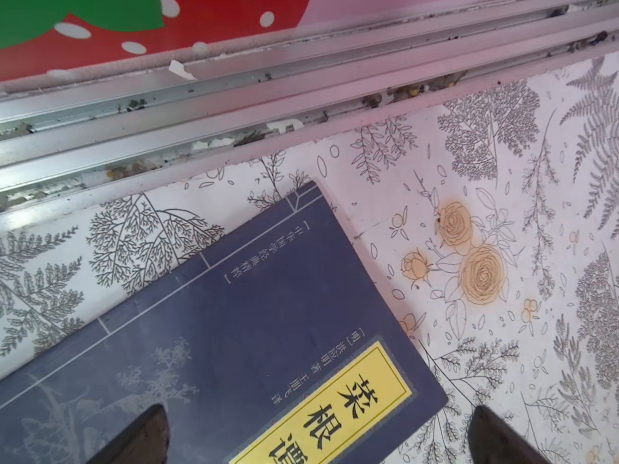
Looking at this photo, what's the depth of the yellow label at column 320, row 428?
a. 25 cm b. 10 cm c. 16 cm d. 40 cm
c. 16 cm
Is the aluminium rail at column 224, row 93 at less than 8.1 cm from the camera?
a. No b. Yes
a. No
Of the point at column 3, row 143 and the point at column 480, row 93, which has the smaller depth?
a. the point at column 480, row 93 b. the point at column 3, row 143
b. the point at column 3, row 143
Give the depth of the point at column 168, row 63 relative to the camera.
a. 20 cm b. 9 cm c. 13 cm
a. 20 cm
Depth of the point at column 497, row 294 from the viewer?
a. 22 cm b. 15 cm c. 30 cm
a. 22 cm
How much distance separates the camera from the point at column 325, row 206?
a. 27 cm b. 17 cm
b. 17 cm
whats closer to the camera the point at column 102, row 387 or the point at column 103, row 99
a. the point at column 102, row 387 b. the point at column 103, row 99
a. the point at column 102, row 387
